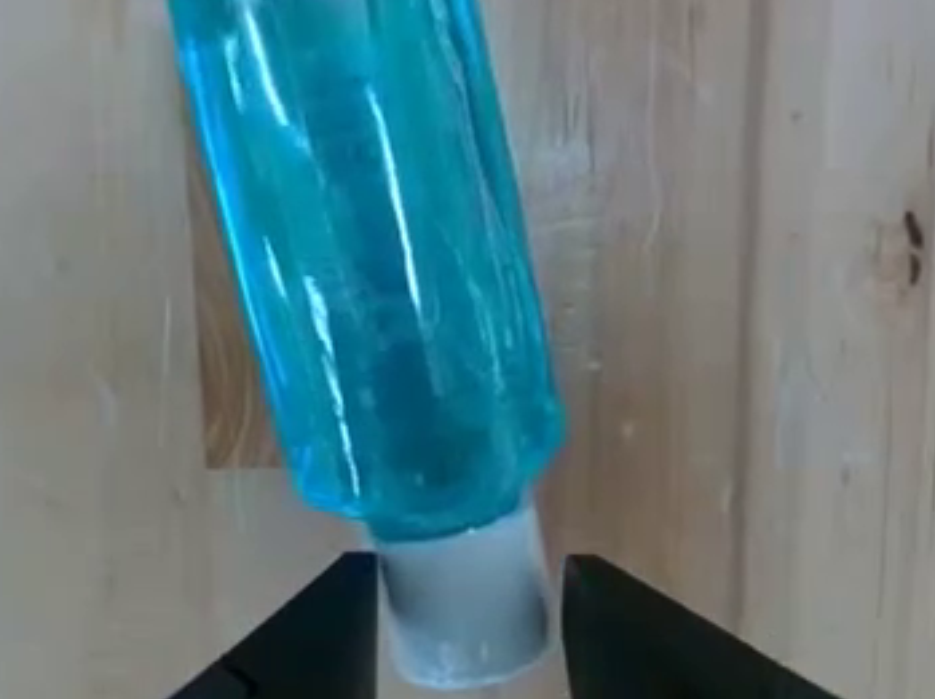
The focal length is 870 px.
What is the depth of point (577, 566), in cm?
10.1
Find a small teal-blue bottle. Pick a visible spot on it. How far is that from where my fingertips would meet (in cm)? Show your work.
Where the fingertips would meet: pixel (475, 587), depth ≈ 10.9 cm
Small teal-blue bottle: pixel (368, 250), depth ≈ 9.7 cm
Ahead = object depth − fingertip depth = 9.7 − 10.9 = -1.2 cm
Right of the fingertips ≈ -1.3 cm
Down from the fingertips ≈ -4.0 cm
Straight-line distance = √(ahead² + right² + down²) = √((-1.2)² + (-1.3)² + (-4.0)²) = 4.4 cm
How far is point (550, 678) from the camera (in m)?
0.13
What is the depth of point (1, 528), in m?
0.12
